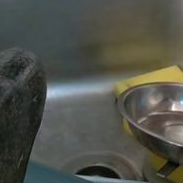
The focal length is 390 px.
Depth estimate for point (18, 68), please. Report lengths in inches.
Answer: 3.6 inches
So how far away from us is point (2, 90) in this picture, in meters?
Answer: 0.079 meters
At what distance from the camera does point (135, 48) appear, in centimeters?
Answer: 48.8 centimeters
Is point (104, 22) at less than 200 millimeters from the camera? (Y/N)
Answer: N
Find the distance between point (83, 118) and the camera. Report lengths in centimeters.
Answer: 47.6 centimeters
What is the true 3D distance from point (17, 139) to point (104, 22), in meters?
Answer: 0.384 meters
